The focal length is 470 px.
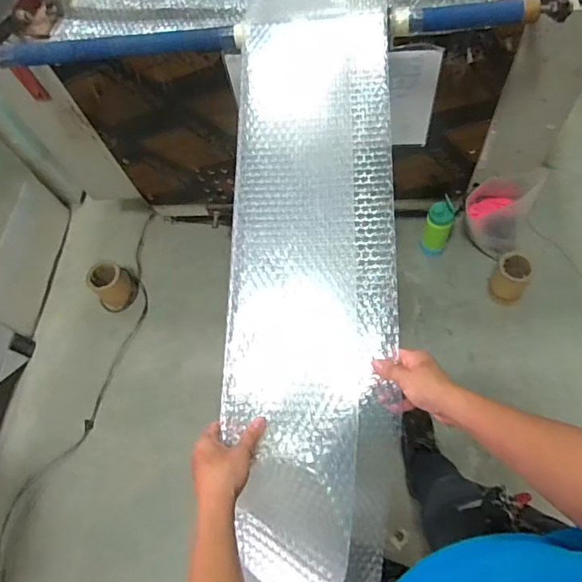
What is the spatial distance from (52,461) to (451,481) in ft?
3.48

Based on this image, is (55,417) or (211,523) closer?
(211,523)

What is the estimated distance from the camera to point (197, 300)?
1477 mm

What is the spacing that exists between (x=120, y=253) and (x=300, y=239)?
1.04 m

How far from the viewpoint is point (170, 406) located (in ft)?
4.68

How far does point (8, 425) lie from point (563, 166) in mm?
1810

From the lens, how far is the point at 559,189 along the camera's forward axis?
1448mm

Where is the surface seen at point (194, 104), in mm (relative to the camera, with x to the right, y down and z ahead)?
(-222, -429, 1060)

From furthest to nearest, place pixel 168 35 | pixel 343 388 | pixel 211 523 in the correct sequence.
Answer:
pixel 168 35
pixel 343 388
pixel 211 523

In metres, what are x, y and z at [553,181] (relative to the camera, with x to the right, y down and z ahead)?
(0.852, -0.356, 1.461)

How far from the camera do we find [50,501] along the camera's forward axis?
133.2 cm

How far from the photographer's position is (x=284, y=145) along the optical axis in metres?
0.66

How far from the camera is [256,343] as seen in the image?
63.4 centimetres

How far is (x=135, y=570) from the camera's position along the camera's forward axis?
1.30m

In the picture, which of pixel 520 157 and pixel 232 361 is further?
pixel 520 157

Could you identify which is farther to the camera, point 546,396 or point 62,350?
point 62,350

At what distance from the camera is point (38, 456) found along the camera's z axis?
135.9 centimetres

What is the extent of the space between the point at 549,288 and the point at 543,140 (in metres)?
0.47

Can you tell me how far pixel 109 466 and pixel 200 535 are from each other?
0.99 m

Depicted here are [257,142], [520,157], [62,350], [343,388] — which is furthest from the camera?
[62,350]

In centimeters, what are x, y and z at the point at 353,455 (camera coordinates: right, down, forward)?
(7.4, 19.0, 57.8)

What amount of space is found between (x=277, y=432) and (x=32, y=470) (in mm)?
1028

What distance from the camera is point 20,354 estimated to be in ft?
4.68
